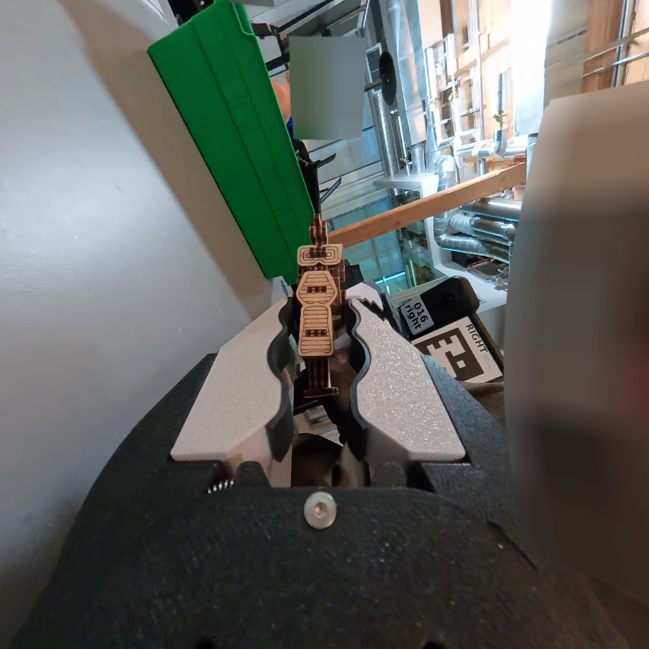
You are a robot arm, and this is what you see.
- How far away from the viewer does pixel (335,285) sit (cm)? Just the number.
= 12.4
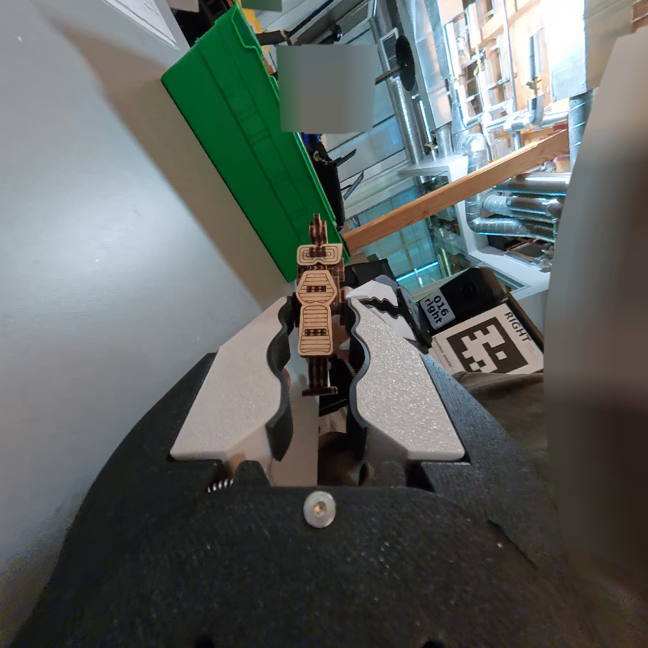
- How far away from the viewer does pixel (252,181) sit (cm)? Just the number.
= 33.5
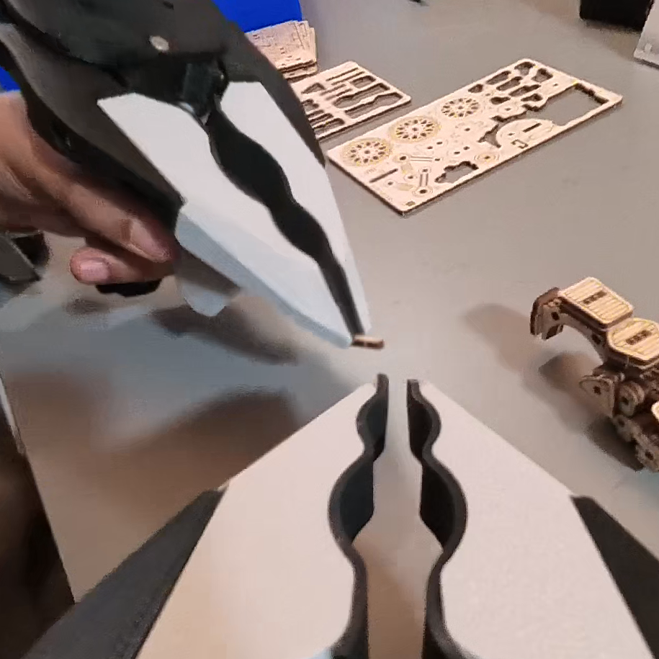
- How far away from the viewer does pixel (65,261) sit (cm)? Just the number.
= 38.0
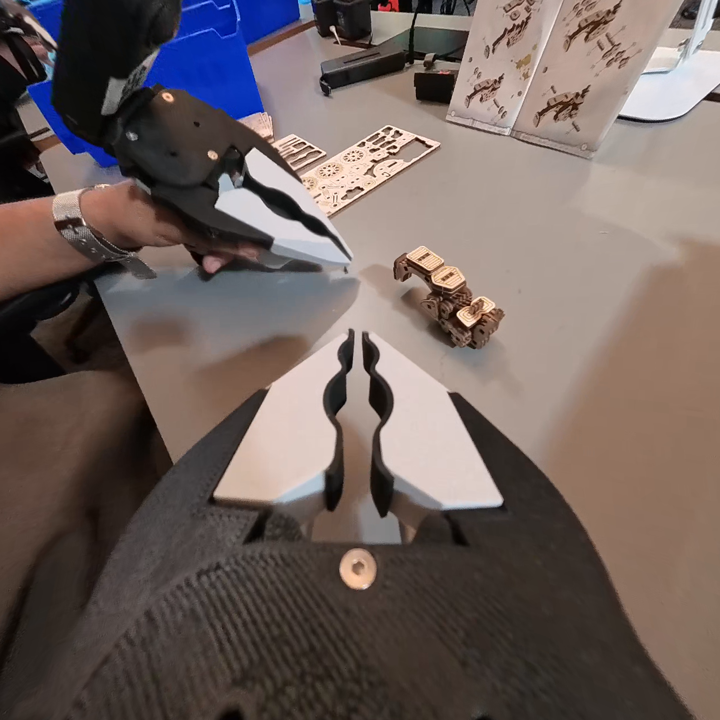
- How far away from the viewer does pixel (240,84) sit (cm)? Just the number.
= 42.7
